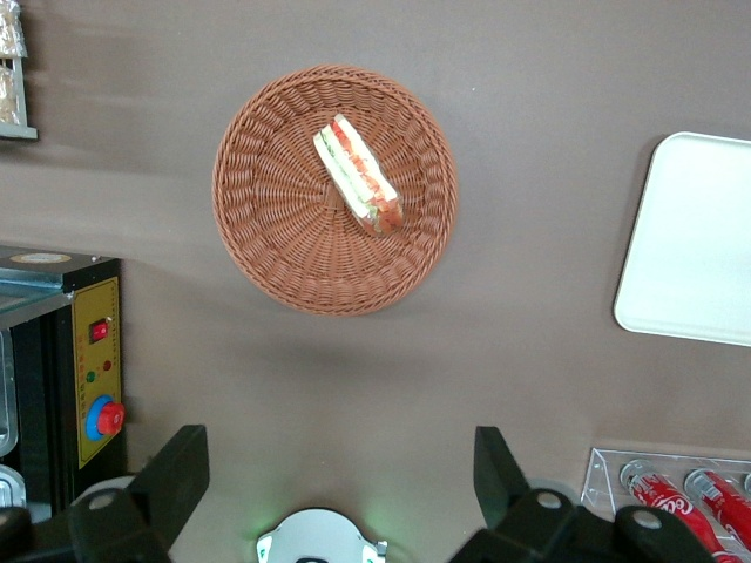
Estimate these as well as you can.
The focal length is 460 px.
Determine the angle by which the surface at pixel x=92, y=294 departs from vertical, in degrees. 2
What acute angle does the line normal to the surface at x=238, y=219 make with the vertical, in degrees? 58
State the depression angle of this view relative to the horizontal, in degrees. 78
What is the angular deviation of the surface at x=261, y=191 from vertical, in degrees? 88
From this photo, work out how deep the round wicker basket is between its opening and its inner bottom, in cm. 4.4
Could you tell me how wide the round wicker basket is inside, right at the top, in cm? 27.4
